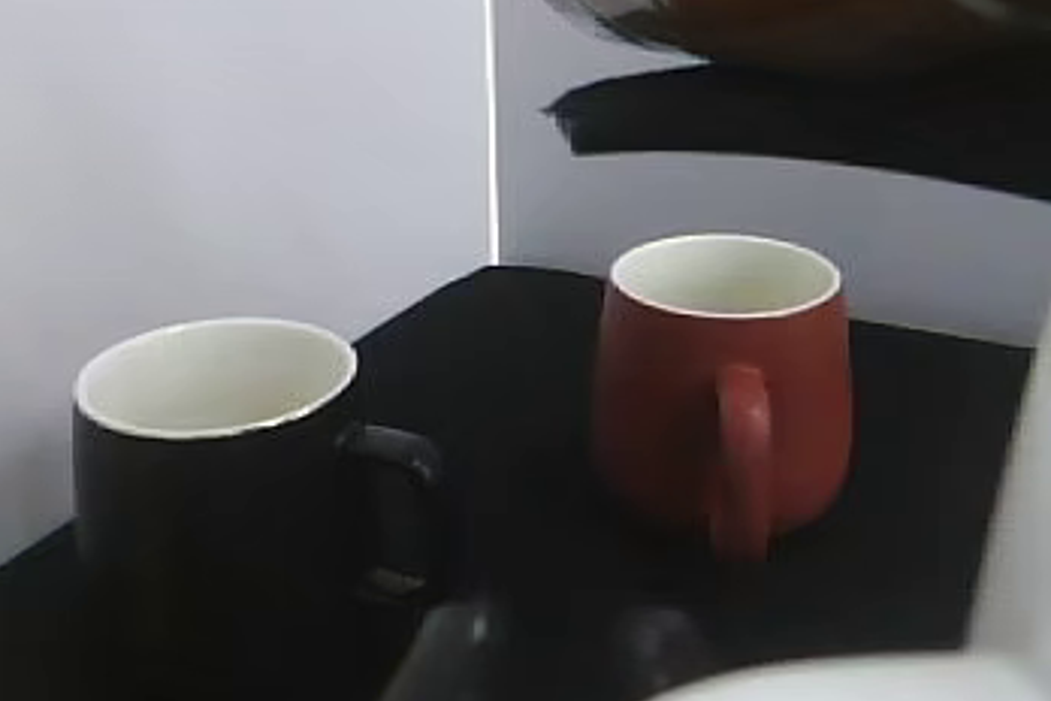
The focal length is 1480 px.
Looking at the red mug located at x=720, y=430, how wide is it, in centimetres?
8.4 centimetres
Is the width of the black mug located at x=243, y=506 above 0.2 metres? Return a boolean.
False
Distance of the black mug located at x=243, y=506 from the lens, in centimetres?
39.9 centimetres
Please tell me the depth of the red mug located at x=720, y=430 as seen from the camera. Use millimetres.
455 millimetres
